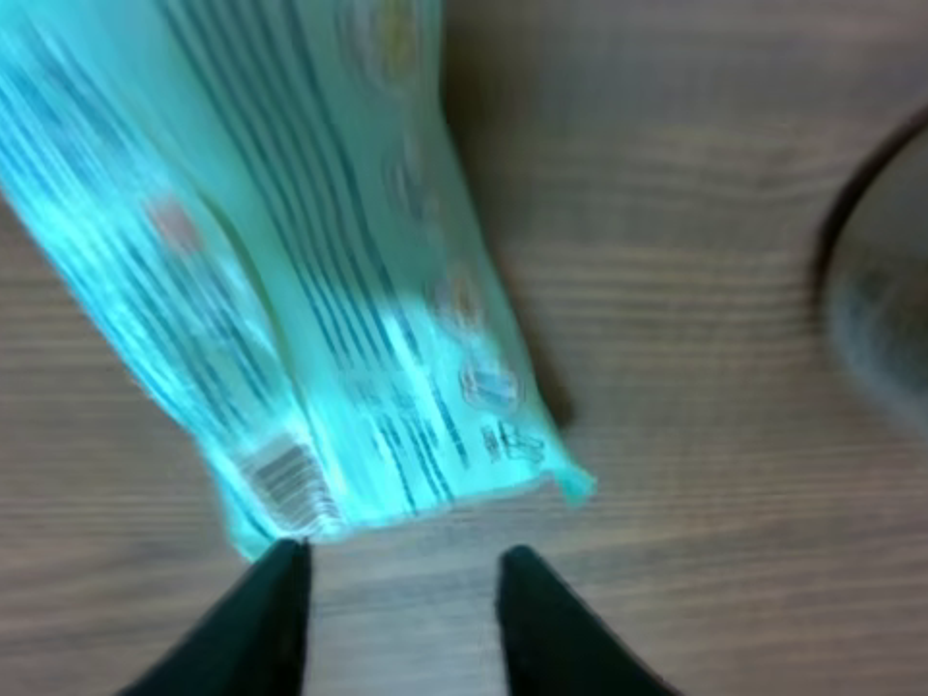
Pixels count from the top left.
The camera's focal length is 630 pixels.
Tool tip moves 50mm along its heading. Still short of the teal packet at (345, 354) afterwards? no
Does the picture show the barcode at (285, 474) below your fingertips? No.
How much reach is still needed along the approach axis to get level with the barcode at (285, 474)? About 2.7cm, forward only.
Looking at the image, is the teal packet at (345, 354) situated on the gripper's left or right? Should be left.
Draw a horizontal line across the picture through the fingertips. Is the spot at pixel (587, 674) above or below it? In the picture, the spot at pixel (587, 674) is below the fingertips.
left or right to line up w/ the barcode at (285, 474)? left
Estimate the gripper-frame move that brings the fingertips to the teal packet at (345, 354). Shift 1.1cm left, 2.6cm up and 2.4cm forward.
